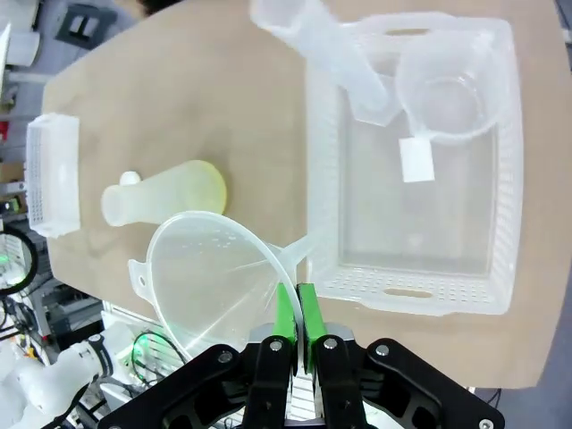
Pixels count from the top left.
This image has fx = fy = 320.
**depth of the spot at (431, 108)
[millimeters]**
about 335 millimeters

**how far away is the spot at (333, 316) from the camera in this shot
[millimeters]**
about 422 millimeters

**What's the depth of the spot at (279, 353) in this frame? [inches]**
about 3.9 inches

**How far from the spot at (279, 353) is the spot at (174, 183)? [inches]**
about 13.5 inches

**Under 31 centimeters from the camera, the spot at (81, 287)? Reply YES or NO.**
NO

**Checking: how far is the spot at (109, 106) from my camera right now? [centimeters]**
about 57.1 centimeters

